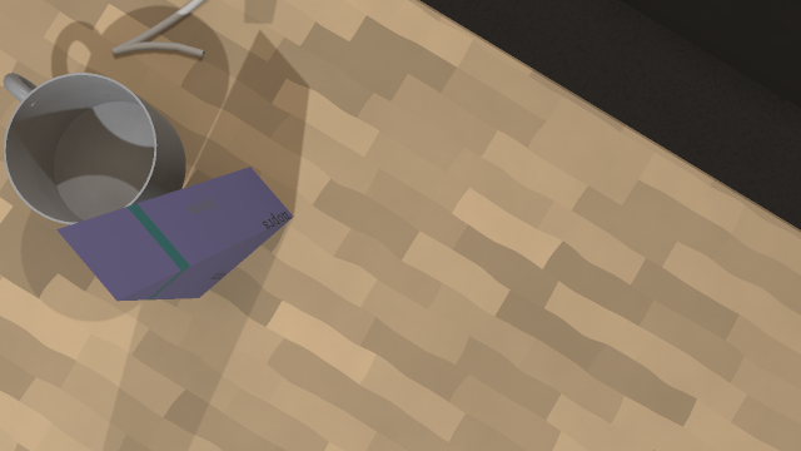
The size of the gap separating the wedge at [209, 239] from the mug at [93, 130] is 1.2 cm.
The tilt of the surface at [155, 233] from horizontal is 67°.
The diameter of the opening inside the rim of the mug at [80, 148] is 8.5 cm.
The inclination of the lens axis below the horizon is 86°.
